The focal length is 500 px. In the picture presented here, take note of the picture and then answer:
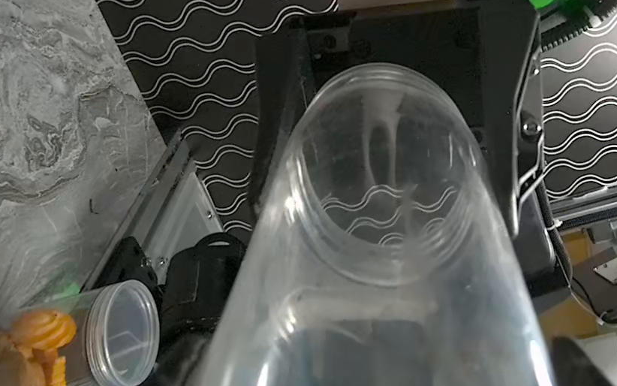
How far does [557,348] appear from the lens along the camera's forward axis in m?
0.10

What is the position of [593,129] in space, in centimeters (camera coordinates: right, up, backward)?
(41.7, 8.4, -68.8)

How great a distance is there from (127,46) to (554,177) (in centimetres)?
63.9

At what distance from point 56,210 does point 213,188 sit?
1.000 ft

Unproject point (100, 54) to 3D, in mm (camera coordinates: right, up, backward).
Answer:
(-242, 157, -617)

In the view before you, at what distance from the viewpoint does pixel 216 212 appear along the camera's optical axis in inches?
32.83

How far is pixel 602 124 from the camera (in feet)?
2.24

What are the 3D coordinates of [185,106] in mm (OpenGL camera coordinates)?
(-172, 120, -739)

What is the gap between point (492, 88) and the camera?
0.548 ft

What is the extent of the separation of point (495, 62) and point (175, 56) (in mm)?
601

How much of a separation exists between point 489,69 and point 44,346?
0.35 metres

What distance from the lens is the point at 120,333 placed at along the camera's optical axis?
400 millimetres

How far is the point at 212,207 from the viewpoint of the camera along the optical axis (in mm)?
824

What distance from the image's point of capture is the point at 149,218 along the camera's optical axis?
658mm

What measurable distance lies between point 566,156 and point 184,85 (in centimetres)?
56.5

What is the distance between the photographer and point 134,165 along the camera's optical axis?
651mm

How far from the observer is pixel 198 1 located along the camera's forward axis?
65.4cm
